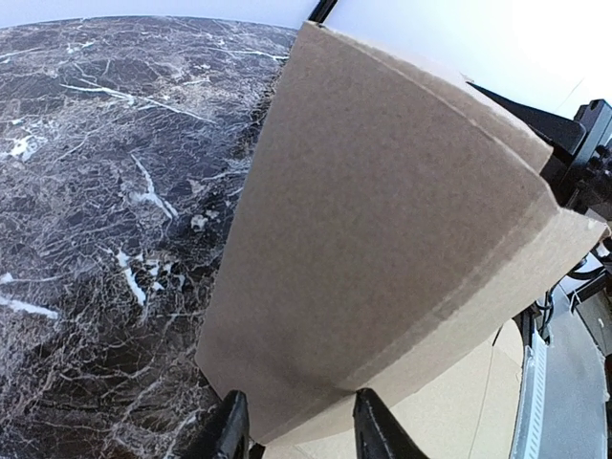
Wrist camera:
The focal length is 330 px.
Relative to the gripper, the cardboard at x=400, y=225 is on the right.
